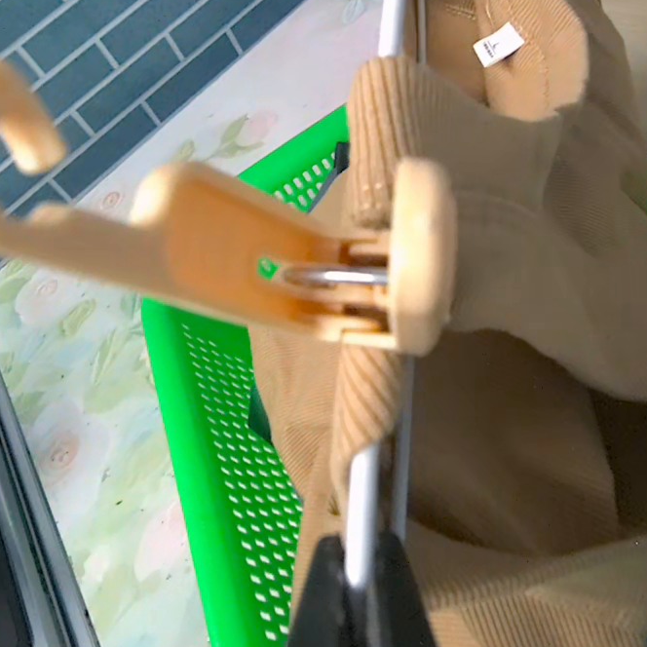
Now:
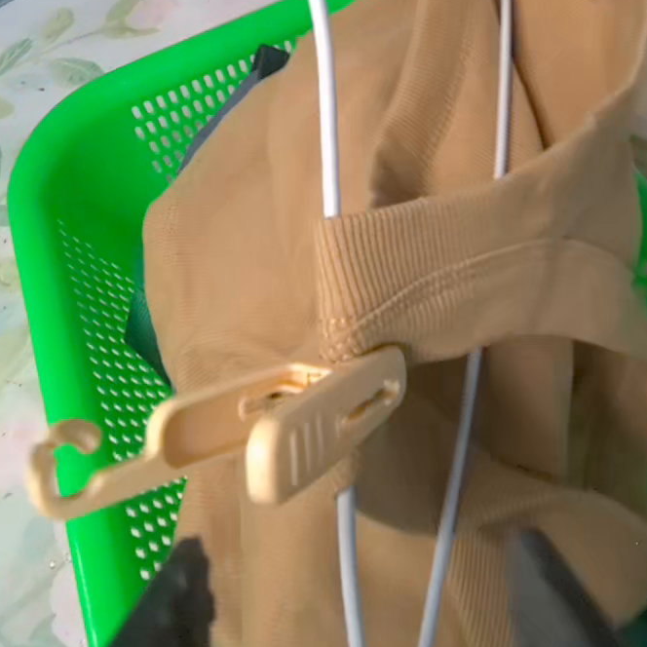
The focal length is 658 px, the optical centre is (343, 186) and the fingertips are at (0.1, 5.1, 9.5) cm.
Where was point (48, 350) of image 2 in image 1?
[178, 438]
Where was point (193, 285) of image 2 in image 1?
[290, 365]
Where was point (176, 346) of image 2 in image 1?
[281, 422]
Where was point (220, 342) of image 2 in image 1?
[313, 416]
